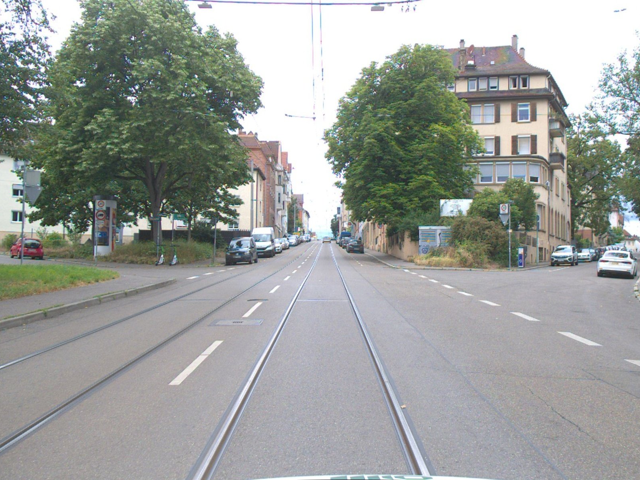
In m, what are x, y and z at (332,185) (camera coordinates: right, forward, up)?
(1.16, 59.75, 4.79)

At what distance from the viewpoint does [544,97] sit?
64577 millimetres

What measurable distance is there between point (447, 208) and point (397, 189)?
15.6 feet

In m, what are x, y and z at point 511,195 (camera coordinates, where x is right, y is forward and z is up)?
(14.95, 49.83, 3.31)

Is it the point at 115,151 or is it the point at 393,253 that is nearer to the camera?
the point at 115,151

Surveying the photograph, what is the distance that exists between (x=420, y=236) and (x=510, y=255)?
7.62 meters

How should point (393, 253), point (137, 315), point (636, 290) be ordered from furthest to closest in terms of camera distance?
point (393, 253)
point (636, 290)
point (137, 315)

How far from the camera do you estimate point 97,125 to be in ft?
117

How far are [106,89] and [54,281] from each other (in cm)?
2139

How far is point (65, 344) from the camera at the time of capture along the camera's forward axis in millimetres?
9686

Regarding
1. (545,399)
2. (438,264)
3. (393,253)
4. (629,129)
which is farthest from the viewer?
(393,253)

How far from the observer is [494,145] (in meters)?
66.2

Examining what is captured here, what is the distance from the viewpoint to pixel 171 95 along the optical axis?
3477 centimetres

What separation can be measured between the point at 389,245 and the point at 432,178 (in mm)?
12449

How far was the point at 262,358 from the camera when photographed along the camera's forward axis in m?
8.36

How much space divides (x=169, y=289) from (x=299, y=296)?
5.00 meters

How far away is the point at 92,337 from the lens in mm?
10425

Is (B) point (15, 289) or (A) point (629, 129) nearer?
(B) point (15, 289)

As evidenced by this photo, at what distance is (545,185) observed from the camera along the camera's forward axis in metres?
64.2

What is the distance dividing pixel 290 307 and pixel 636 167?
37.7 meters

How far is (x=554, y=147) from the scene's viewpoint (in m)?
68.8

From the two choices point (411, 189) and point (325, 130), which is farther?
point (325, 130)

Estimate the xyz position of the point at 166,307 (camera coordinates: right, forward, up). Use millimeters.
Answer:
(-3484, 14863, -1463)
